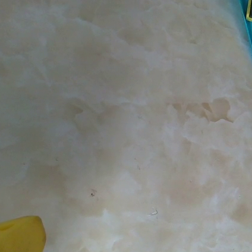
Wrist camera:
How far ahead of your fingertips is the faint brown stain at (207, 110), counting only the way the gripper faces?
=> 17 cm
side-to-side offset of the faint brown stain at (207, 110) from fingertips
=> Right: 5 cm
